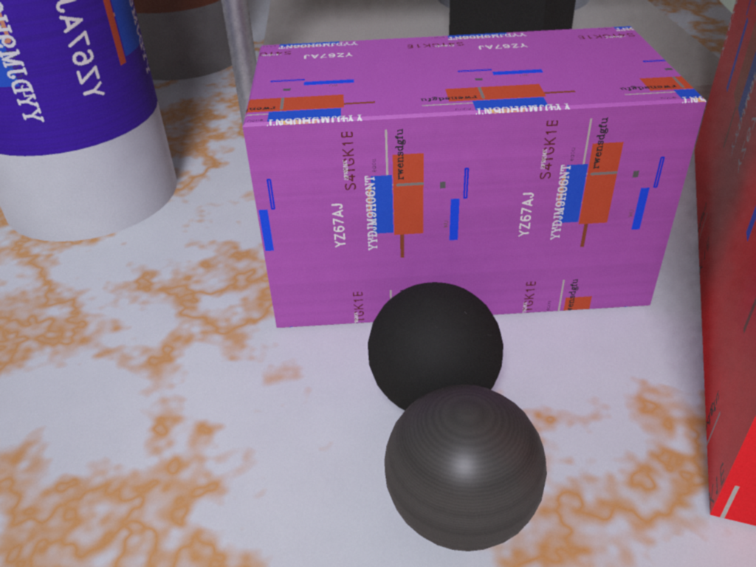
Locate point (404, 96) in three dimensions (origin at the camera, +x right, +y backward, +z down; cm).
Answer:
(0.8, -20.7, -5.6)

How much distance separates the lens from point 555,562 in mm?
173

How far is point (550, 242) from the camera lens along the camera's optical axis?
0.744 ft

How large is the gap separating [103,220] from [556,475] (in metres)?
0.21

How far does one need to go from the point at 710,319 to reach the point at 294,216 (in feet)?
0.45

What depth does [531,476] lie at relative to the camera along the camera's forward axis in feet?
0.52

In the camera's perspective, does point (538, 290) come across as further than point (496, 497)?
Yes

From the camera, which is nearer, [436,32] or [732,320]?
[732,320]

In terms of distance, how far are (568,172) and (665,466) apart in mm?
89

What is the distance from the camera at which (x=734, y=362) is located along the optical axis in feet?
0.60

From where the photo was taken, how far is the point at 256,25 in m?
0.50

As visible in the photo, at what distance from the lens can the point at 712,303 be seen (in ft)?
0.74

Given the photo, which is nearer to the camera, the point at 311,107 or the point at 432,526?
the point at 432,526

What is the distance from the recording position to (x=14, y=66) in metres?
0.24

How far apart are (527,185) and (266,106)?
8.2 cm

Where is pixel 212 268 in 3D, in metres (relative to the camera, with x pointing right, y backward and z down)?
(-0.065, -0.274, -0.006)

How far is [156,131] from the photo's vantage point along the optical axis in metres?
0.30
